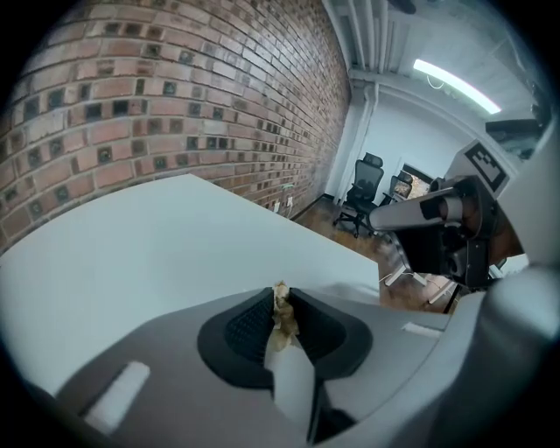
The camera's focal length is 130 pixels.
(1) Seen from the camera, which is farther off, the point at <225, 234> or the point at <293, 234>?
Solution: The point at <293, 234>.
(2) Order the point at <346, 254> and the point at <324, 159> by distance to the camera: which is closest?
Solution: The point at <346, 254>.
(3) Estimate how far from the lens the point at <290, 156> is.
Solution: 98.2 centimeters.
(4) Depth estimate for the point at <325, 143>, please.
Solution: 159.4 centimeters.
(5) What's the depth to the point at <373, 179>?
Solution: 171.0 centimeters.
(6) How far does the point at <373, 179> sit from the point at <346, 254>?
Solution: 212.3 centimeters.
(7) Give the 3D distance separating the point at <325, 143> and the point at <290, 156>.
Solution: 99.8 centimeters.
